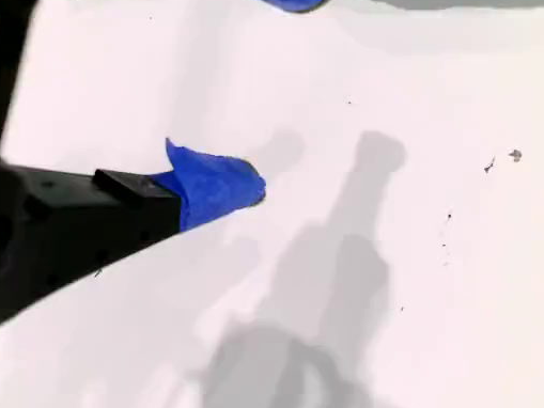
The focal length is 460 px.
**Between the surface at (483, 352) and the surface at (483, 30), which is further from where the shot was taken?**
The surface at (483, 30)

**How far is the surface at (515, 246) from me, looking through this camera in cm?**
Roughly 13.4 centimeters

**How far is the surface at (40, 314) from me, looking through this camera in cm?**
Roughly 23.3 centimeters

